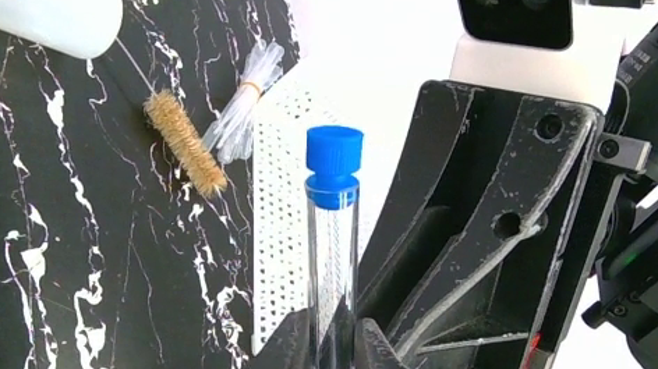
Depth-wise, along the approach, the blue-capped tube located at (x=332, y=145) lies in front of the fingers by 12 mm.
